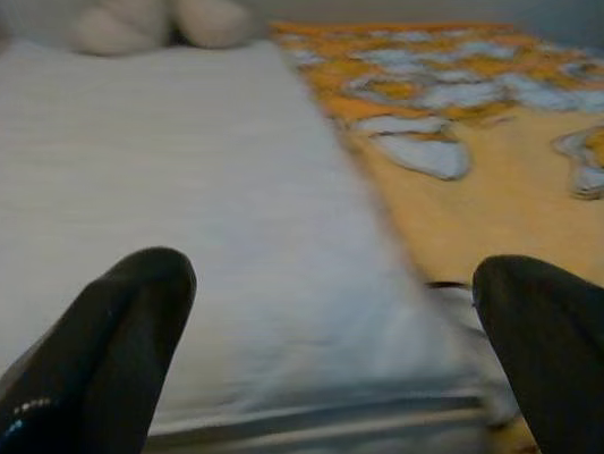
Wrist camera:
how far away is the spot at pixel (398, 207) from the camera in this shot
~458 mm.

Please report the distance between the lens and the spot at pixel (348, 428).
~389 mm.

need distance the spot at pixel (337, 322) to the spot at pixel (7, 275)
~297 mm.

